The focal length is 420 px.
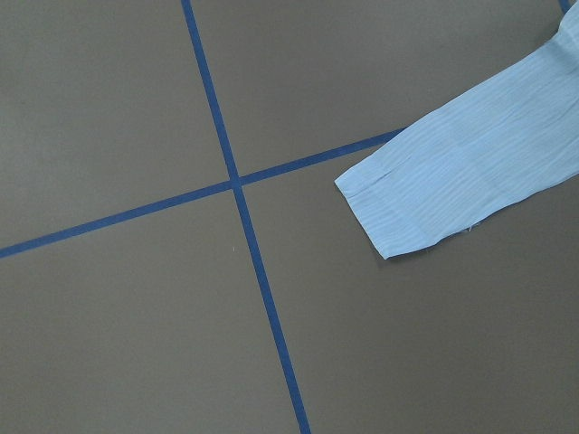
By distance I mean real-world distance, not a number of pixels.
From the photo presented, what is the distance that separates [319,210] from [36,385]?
13.83 inches

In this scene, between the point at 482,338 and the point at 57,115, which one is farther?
the point at 57,115

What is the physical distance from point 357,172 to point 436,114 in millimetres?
106

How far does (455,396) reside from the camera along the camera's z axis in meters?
0.419

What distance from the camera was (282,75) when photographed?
0.467m

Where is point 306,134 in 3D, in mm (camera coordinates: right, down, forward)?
(18, -93, 458)

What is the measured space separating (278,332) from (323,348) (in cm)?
4.9

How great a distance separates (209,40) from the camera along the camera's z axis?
477 millimetres

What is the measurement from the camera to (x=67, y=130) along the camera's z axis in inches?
18.60

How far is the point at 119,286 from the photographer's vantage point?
17.66 inches

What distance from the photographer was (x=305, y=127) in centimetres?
45.9

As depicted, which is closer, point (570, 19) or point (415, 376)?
point (415, 376)

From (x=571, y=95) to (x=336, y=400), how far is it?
1.328 feet

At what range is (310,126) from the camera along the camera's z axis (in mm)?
459

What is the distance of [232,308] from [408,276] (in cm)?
18.6

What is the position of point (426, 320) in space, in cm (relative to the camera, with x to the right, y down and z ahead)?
(13.9, 10.3, 42.9)

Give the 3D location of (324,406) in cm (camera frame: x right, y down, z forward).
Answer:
(3.5, 18.9, 42.4)

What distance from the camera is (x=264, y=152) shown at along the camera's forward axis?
0.458m

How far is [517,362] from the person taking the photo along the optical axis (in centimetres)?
41.8

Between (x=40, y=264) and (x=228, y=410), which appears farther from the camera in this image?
(x=40, y=264)

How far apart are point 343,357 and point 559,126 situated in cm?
33.3
